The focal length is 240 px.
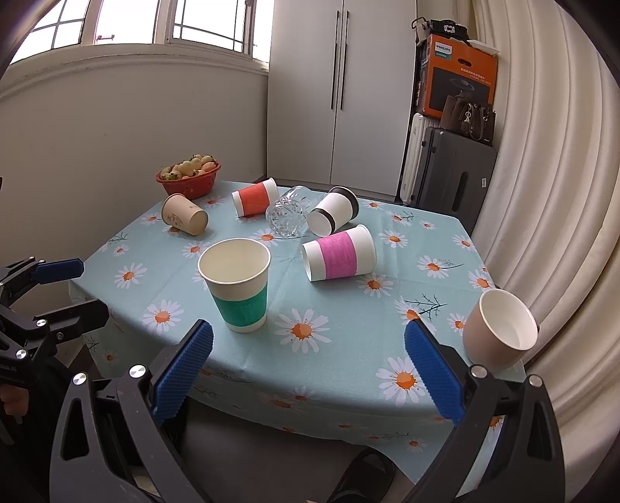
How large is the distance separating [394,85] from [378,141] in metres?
0.439

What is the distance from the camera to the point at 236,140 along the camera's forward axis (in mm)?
1302

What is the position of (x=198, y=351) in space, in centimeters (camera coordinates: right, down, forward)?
(-4.8, 4.2, 9.2)

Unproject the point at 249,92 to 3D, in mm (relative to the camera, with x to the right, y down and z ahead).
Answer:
(-372, -1072, 1241)

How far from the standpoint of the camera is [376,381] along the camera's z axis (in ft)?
0.726

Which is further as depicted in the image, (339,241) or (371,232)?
(371,232)

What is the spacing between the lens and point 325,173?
1701mm

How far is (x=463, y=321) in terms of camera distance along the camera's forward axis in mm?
283

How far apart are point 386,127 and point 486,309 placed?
1523mm

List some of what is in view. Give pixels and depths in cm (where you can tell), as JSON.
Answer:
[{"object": "strawberry colander", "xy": [190, 182], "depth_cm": 51.5}, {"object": "pink-sleeved cup", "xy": [338, 257], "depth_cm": 31.4}, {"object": "daisy tablecloth", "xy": [348, 348], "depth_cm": 25.7}, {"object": "orange-sleeved cup", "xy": [256, 197], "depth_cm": 46.9}, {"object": "cut-glass tumbler", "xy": [285, 215]}, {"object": "black-banded cup", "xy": [333, 211], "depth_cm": 42.2}]

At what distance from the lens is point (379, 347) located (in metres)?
0.257

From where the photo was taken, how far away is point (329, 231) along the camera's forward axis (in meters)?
0.423

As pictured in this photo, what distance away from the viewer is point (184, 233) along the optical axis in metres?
0.436

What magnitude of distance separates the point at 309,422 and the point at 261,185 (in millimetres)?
445

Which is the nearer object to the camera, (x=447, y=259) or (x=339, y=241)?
(x=339, y=241)

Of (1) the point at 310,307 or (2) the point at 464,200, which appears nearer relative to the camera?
(1) the point at 310,307

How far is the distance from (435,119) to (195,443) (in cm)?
179.2

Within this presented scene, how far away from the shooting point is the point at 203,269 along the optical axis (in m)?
0.226
